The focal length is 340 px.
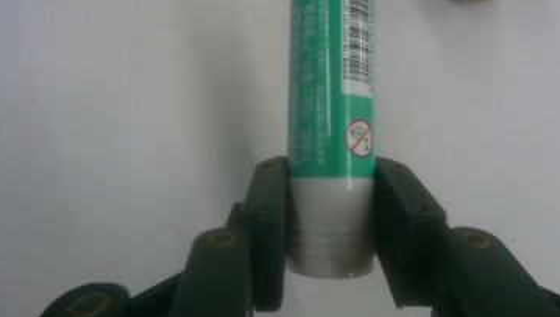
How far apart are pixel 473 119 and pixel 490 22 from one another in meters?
0.07

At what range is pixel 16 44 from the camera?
130 millimetres

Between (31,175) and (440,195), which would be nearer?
(31,175)

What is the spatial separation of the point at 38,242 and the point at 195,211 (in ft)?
0.18

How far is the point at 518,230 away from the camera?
0.657ft

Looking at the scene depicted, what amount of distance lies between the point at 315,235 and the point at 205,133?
3.46 inches

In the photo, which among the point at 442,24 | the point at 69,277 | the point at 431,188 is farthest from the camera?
the point at 442,24

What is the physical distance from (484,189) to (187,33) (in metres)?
0.18

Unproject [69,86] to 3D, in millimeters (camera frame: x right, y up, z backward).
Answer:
(-80, 27, -134)

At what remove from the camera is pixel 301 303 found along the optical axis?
0.15m

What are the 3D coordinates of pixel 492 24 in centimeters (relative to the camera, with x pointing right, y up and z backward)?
(14.3, 9.1, -22.1)

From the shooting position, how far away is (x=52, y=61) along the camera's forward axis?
0.437ft

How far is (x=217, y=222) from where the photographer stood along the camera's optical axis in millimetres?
143

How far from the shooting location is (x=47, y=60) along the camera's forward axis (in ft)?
0.43

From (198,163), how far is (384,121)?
9.9 cm

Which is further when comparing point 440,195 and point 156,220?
point 440,195

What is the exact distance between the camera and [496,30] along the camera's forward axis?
221mm

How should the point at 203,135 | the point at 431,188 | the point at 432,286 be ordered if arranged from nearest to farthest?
1. the point at 432,286
2. the point at 203,135
3. the point at 431,188

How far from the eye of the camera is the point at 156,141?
0.14 meters

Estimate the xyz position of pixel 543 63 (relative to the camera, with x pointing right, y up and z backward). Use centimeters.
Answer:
(19.1, 6.9, -23.3)

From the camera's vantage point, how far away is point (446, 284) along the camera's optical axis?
0.06 meters

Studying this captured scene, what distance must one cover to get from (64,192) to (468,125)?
0.21 metres

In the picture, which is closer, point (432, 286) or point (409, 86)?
point (432, 286)
